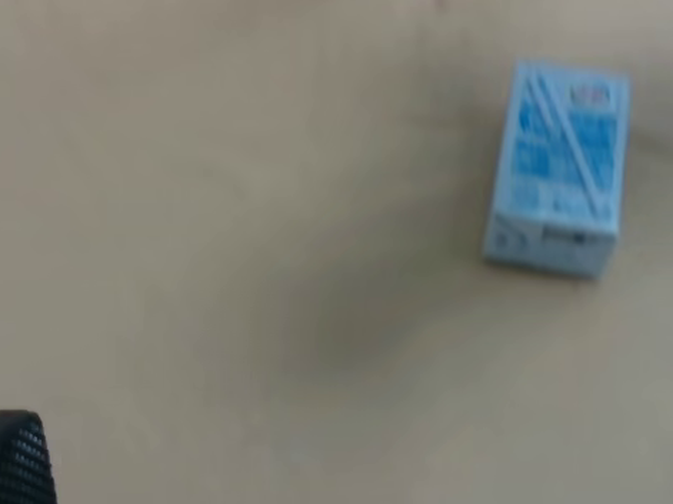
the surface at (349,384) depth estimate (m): 0.43
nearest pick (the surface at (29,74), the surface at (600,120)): surface at (600,120)
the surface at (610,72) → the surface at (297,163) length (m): 0.20
